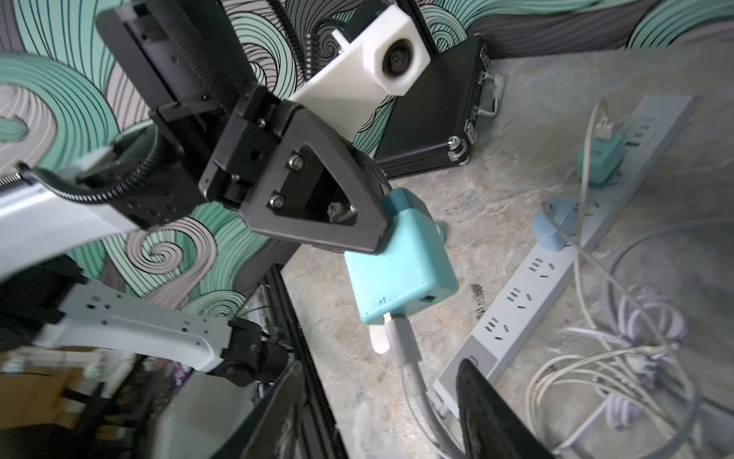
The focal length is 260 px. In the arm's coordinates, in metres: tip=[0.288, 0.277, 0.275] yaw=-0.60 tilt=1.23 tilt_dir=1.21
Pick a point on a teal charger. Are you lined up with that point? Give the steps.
Teal charger: pixel (403, 279)
Spot straight below the gripper: (519, 430)
Error right in the picture: about 0.018 m (measured in the arm's xy plane; from this camera angle, the point appears left of the landing spot)
Error up in the picture: about 0.029 m
Picture right, in the arm's axes = (cos(yaw), sin(yaw)) = (cos(-0.60), sin(-0.60)) = (0.825, -0.565)
Picture up, in the arm's axes = (-sin(yaw), cos(yaw)) = (0.565, 0.825)
Move = error right * picture right + error up * picture up = 0.018 * (0.825, -0.565) + 0.029 * (0.565, 0.825) = (0.031, 0.014) m
New position = tip + move = (0.288, 0.277) + (0.031, 0.014) = (0.319, 0.291) m
Length of the move = sqrt(0.031^2 + 0.014^2) = 0.034 m
Lined up (within 0.02 m)? 0.034 >= 0.02, so no
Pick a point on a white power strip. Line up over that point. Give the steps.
White power strip: pixel (533, 289)
Spot straight below the gripper: (519, 430)
Error right in the picture: about 0.062 m
Error up in the picture: about 0.120 m
Picture right, in the arm's axes = (cos(yaw), sin(yaw)) = (cos(-0.60), sin(-0.60)) = (0.825, -0.565)
Picture up, in the arm's axes = (-sin(yaw), cos(yaw)) = (0.565, 0.825)
Move = error right * picture right + error up * picture up = 0.062 * (0.825, -0.565) + 0.120 * (0.565, 0.825) = (0.119, 0.064) m
New position = tip + move = (0.288, 0.277) + (0.119, 0.064) = (0.407, 0.341) m
Length of the move = sqrt(0.119^2 + 0.064^2) = 0.135 m
Lined up already (within 0.02 m)? 0.135 >= 0.02, so no
